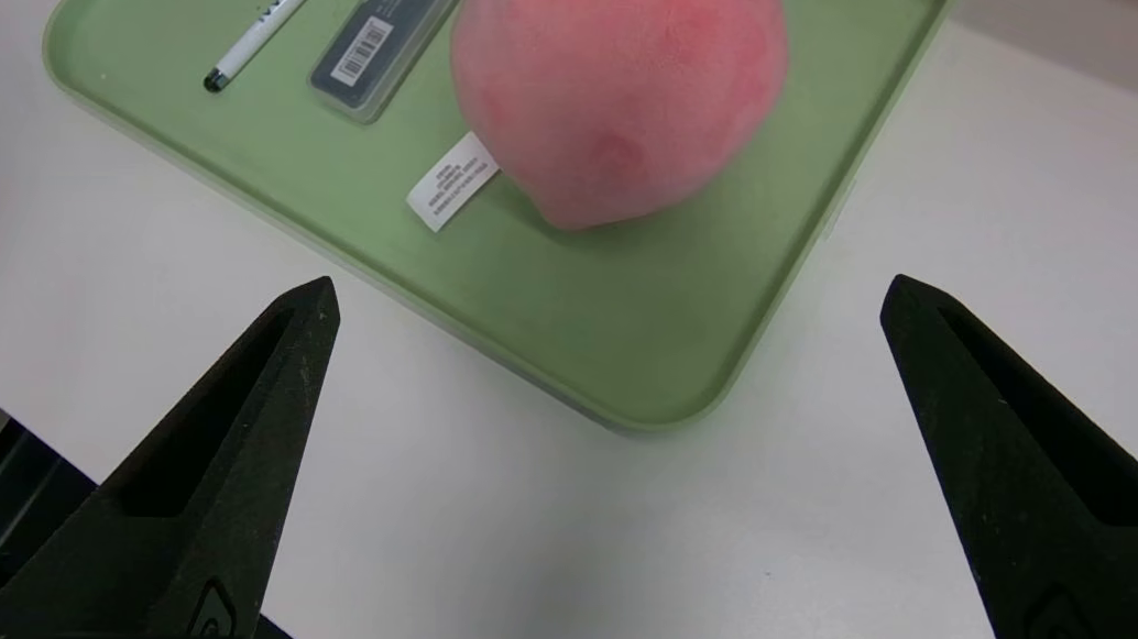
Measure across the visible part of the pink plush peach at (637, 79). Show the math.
Real size ≈ 12.0 cm
Endpoints: (455, 79), (783, 79)
Size in the image = 783 - 455 = 328 px
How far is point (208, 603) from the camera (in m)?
0.075
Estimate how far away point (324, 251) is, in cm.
32.3
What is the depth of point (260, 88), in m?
0.345
